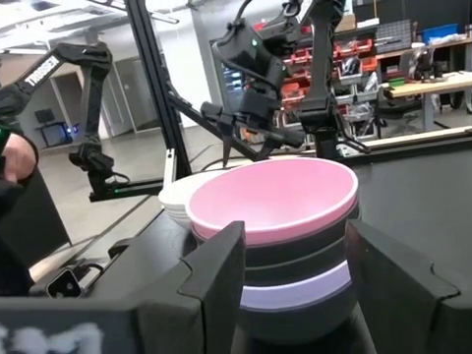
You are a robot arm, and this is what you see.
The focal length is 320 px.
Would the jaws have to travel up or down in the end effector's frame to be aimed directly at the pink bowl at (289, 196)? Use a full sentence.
For pointing at the pink bowl at (289, 196), the required vertical shift in the tool frame is down.

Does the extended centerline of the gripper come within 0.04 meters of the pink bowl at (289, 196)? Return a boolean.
False

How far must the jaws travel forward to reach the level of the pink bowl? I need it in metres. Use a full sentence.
In the pointing direction, the distance still to close between the jaws and the pink bowl is 0.211 meters.

